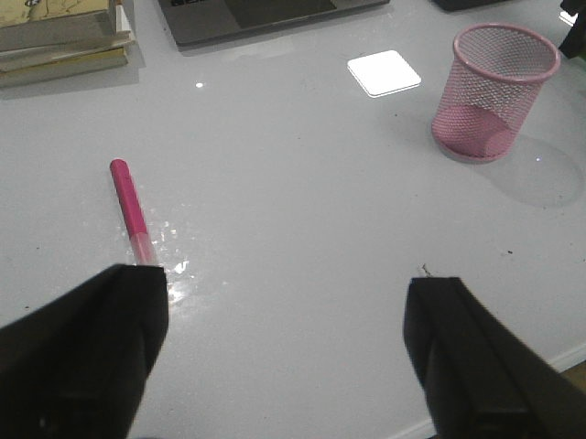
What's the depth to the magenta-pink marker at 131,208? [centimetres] The magenta-pink marker at 131,208 sits about 39.1 cm away.
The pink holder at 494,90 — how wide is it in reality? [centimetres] About 7.9 cm across.
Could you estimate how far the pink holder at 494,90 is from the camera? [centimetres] Around 37.8 cm.
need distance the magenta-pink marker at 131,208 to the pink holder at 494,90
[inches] Best guess: 12.8 in.
